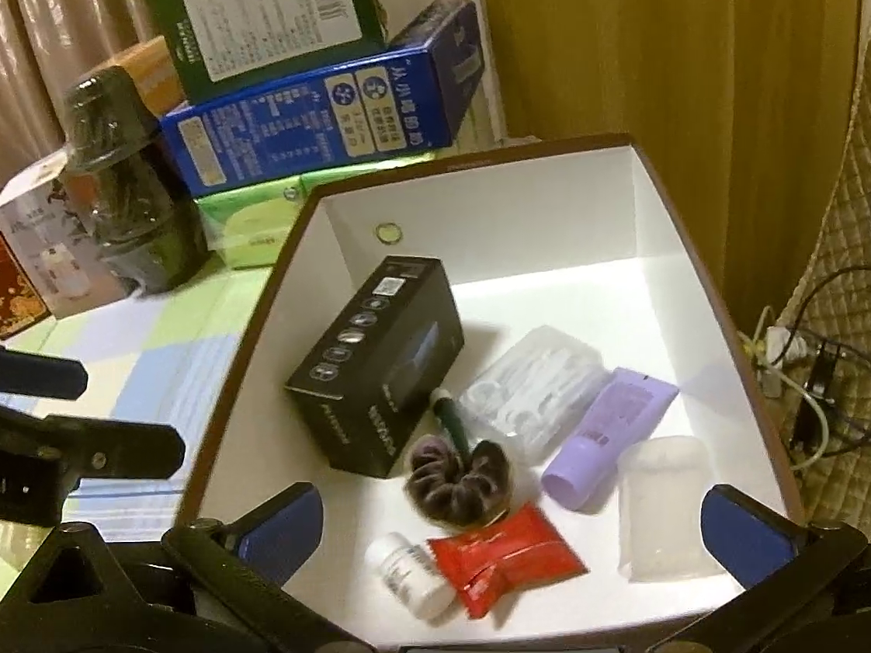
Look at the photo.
Query: Want the purple tube closer to the image centre? Push it from which side, right or left?
Result: Right
Query: The purple tube lands on which side, left or right, if the image is flipped top-to-bottom?
Result: Right
